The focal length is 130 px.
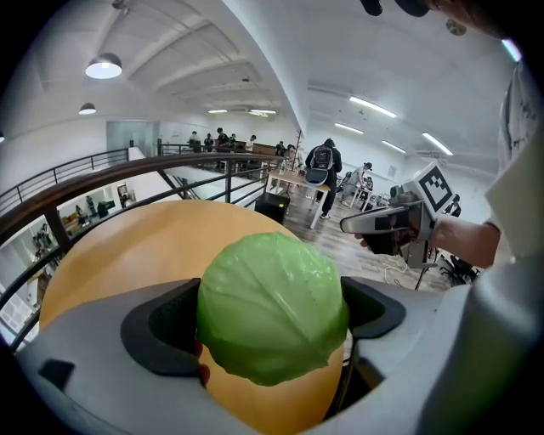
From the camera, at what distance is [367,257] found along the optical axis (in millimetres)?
1806

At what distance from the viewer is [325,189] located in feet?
6.203

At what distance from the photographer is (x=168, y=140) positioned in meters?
5.054

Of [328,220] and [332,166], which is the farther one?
[328,220]

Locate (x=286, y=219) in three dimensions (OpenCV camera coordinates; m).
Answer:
(0.267, 0.058, 2.468)

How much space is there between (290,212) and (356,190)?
2947mm

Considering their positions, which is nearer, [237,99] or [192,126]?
[237,99]

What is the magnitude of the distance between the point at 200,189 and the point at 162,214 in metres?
5.147

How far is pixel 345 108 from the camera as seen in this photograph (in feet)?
12.637

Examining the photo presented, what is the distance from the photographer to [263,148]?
20.490 ft

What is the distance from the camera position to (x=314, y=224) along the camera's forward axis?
2.295 metres

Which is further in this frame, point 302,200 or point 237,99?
point 237,99

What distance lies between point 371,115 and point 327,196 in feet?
15.553

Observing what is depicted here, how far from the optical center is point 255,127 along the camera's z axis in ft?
19.953

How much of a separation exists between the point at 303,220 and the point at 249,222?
6.961 ft

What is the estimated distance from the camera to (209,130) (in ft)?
21.884

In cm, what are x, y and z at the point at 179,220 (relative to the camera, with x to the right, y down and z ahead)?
(-40.3, 1.7, 49.0)

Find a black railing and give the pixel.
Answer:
(85, 180)
